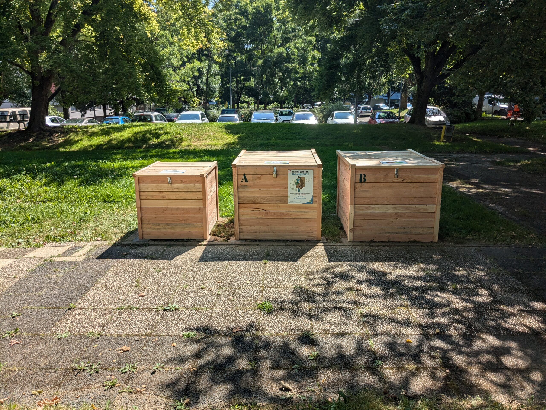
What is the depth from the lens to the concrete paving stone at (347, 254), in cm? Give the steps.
Opposite edges: (326, 253), (373, 253)
True span across the line of sight ≈ 53.8 cm
Span in pixels = 373 − 326 = 47 px
Focal length ≈ 430 px
Depth = focal length × true span ÷ span in pixels = 430 × 53.8 ÷ 47 = 492.2 cm
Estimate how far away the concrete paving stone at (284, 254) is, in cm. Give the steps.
Opposite edges: (266, 250), (308, 250)
True span across the line of sight ≈ 47.9 cm
Span in pixels = 308 − 266 = 42 px
Depth = focal length × true span ÷ span in pixels = 430 × 47.9 ÷ 42 = 490.4 cm
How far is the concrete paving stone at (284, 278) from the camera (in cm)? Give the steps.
Opposite edges: (264, 279), (303, 279)
True span across the line of sight ≈ 37.9 cm
Span in pixels = 303 − 264 = 39 px
Depth = focal length × true span ÷ span in pixels = 430 × 37.9 ÷ 39 = 417.9 cm
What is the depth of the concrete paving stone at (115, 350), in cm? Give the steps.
Opposite edges: (73, 353), (155, 357)
True span across the line of sight ≈ 57.0 cm
Span in pixels = √((155 − 73)² + (357 − 353)²) = 82 px
Depth = focal length × true span ÷ span in pixels = 430 × 57.0 ÷ 82 = 298.9 cm
